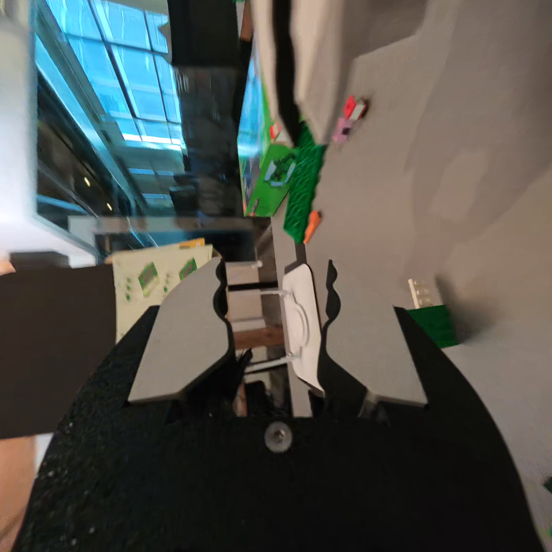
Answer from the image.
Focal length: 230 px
What's the camera depth reading for the spot at pixel x=147, y=122?
Options: 4.5 m | 2.4 m
-> 4.5 m
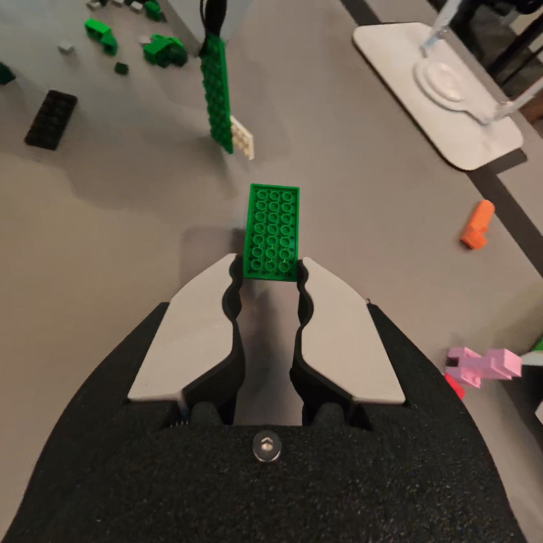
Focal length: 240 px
What's the camera depth reading for the spot at pixel x=205, y=143?
Options: 0.1 m | 0.2 m | 0.3 m | 0.6 m
-> 0.2 m
